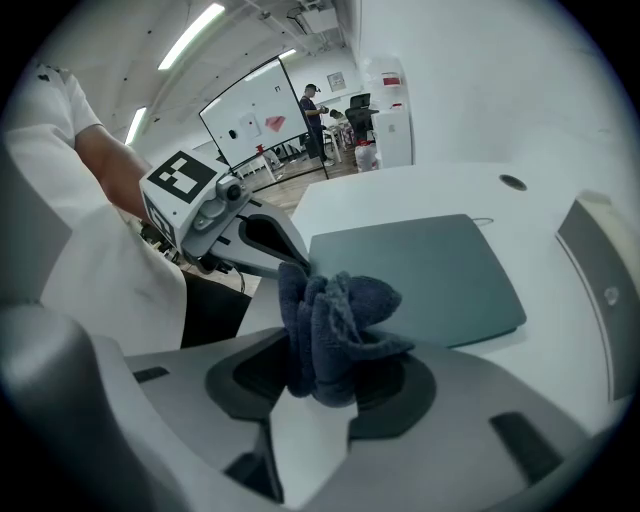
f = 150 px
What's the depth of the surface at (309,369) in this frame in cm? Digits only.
7.6

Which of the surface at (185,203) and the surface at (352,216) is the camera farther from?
surface at (352,216)

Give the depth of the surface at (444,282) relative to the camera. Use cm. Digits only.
11.4

